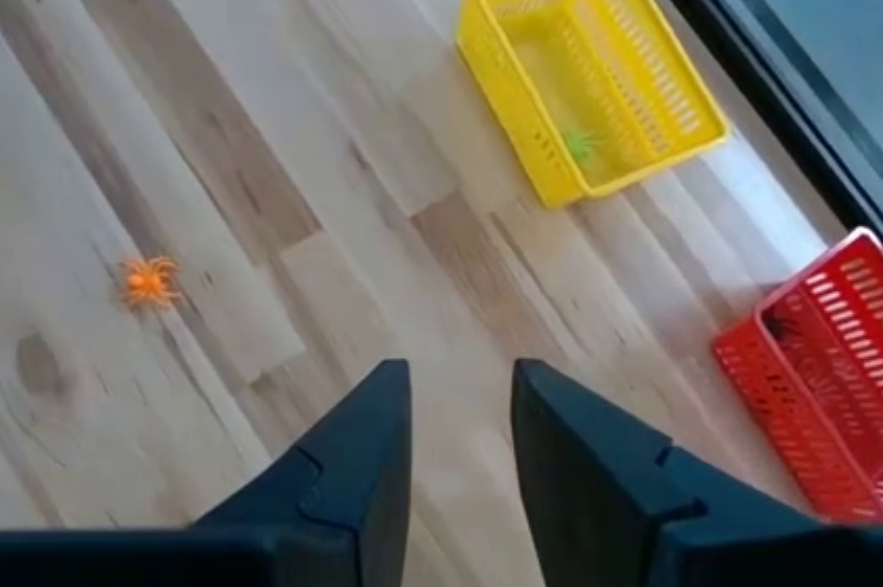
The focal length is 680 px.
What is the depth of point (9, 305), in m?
0.315
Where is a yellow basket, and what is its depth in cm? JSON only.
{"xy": [607, 112], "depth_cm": 44.5}
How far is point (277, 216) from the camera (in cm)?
36.5
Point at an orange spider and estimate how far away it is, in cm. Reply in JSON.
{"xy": [149, 290], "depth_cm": 33.4}
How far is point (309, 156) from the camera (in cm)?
38.0
